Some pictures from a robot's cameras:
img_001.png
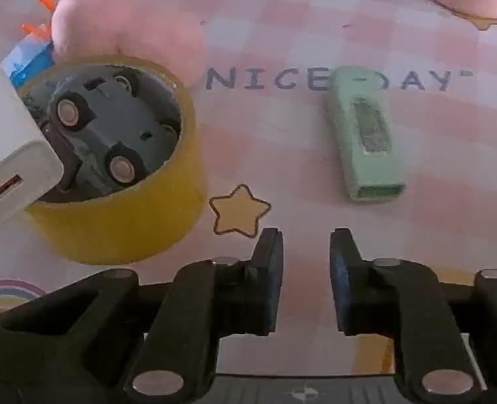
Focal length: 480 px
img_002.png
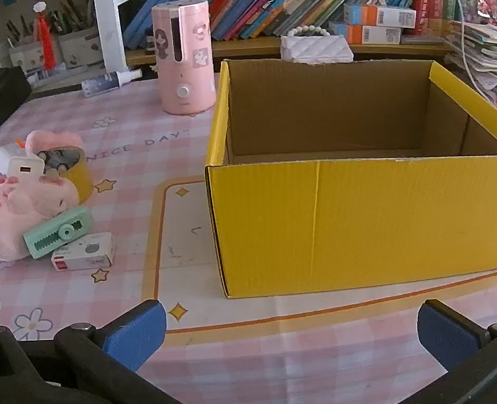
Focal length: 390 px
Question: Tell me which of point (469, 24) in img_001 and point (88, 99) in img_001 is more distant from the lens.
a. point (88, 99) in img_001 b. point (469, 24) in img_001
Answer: b

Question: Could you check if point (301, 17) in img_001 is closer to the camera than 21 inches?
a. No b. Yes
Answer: b

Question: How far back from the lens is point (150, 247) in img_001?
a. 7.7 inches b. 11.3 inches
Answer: a

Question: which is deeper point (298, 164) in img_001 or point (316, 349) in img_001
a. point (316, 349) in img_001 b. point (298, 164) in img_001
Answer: b

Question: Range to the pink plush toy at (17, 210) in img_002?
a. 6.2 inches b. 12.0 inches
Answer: b

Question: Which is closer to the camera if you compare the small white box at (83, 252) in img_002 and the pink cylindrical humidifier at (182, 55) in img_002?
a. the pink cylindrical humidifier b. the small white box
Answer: b

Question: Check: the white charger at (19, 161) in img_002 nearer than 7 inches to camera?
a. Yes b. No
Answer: b

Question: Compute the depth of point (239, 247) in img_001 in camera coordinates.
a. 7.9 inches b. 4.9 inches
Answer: a

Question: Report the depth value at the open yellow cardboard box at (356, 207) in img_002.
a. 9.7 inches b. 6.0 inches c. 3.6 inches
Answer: a

